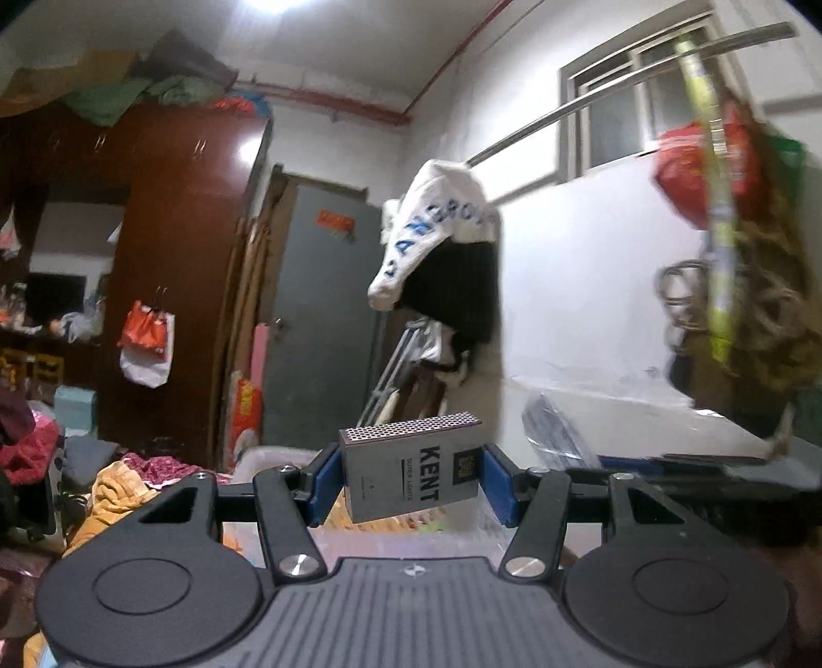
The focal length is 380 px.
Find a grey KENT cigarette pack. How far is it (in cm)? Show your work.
Pixel: (411, 470)
Endpoints: (344, 476), (481, 458)
Size in pixels = sqrt((481 - 344)^2 + (476 - 458)^2) = 138 px
True size: about 5.2 cm
Distance = focal length * true size / size in pixels = 380 * 5.2 / 138 = 14.3 cm
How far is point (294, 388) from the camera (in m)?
2.54
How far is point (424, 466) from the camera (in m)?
0.14
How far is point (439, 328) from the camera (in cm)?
142.0
